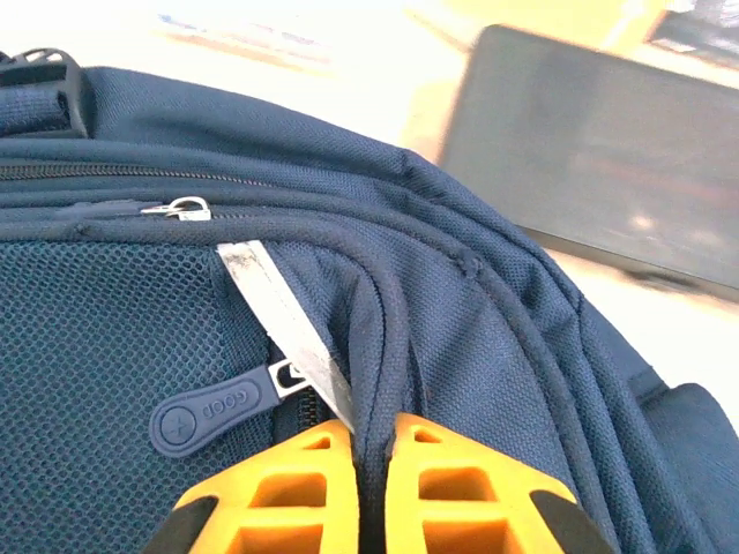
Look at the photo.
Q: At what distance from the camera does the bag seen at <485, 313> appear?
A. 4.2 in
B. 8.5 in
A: A
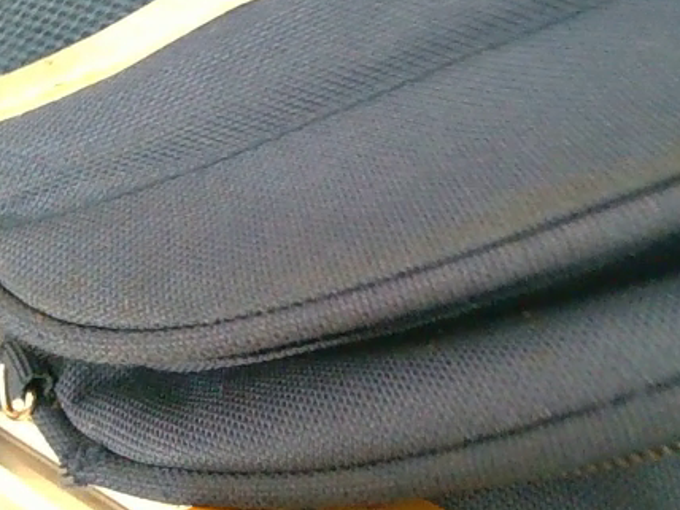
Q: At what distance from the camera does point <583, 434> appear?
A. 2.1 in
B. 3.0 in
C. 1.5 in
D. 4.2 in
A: B
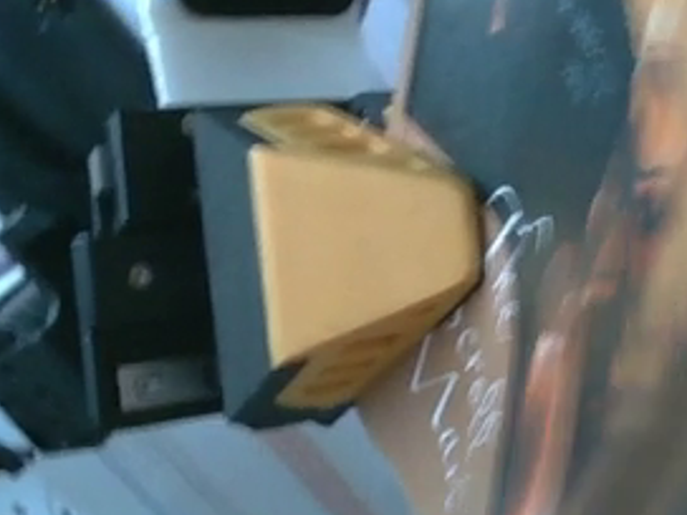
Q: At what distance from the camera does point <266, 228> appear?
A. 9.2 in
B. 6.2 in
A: B
